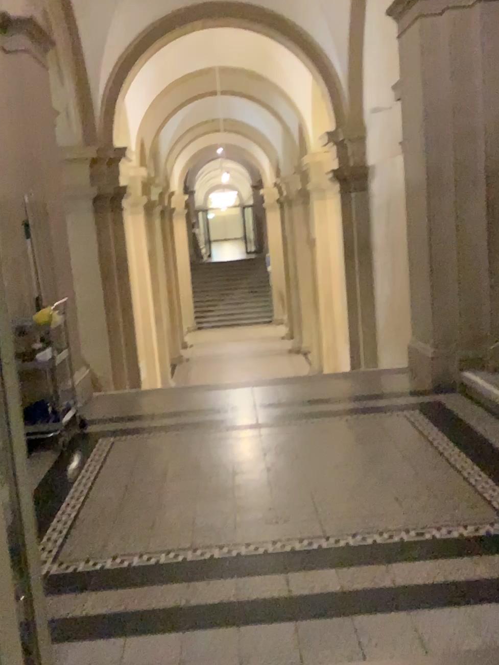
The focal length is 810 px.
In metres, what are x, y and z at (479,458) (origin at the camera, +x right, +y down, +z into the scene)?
(1.28, 0.71, 4.52)

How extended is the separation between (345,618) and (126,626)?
0.79 meters

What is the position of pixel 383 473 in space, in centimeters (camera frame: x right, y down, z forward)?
(73, 77, 441)

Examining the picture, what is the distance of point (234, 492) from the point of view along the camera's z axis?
4281mm

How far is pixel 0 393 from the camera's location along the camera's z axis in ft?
7.94

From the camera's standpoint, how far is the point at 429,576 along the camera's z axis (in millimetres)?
3138

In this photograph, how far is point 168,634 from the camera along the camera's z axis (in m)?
2.85

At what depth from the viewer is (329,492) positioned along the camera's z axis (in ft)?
13.7

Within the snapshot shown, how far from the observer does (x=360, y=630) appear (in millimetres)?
2777

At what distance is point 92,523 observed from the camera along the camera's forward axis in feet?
13.1

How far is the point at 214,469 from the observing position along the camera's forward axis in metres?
4.69

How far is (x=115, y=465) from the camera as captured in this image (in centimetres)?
490

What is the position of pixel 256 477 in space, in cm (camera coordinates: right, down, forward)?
(4, 81, 450)
